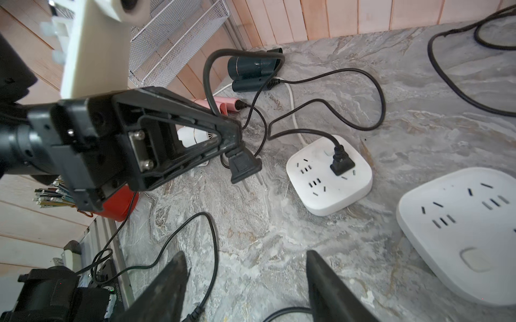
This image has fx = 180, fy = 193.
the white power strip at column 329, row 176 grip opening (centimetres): 10.1
